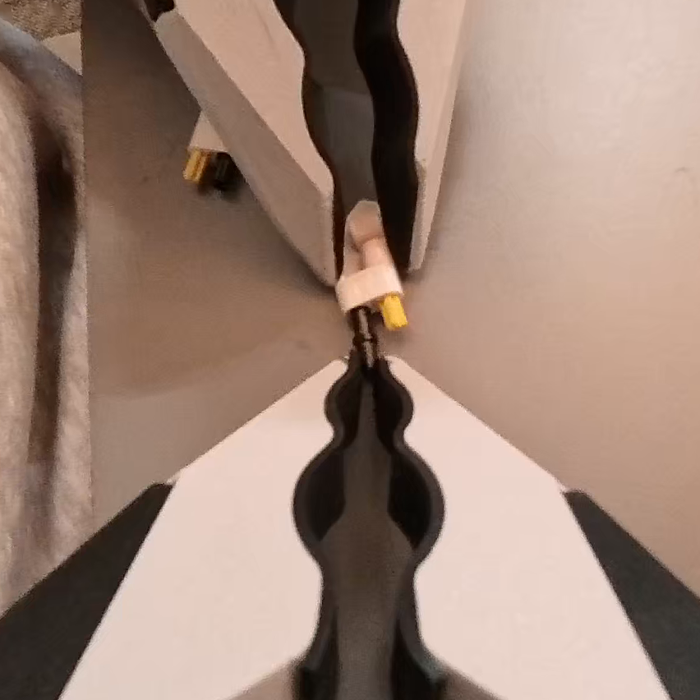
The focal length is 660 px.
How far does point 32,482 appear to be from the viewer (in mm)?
163

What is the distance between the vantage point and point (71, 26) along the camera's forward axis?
1.269m

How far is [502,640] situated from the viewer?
0.225 ft

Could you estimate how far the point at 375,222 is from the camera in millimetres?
164

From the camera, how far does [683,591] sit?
7.4 cm

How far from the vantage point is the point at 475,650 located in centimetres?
6.7

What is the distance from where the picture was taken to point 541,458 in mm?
141

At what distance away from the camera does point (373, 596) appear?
0.139m
